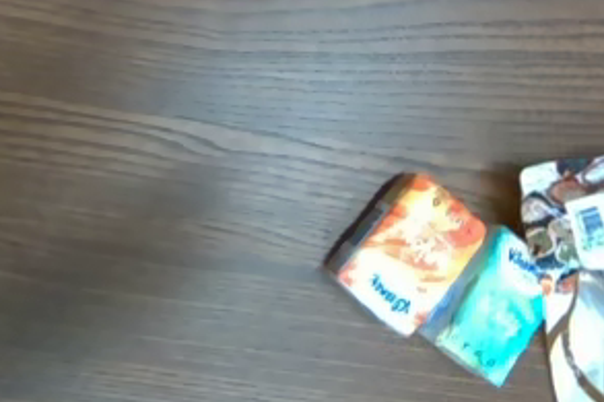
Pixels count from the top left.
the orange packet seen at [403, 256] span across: 73 mm.
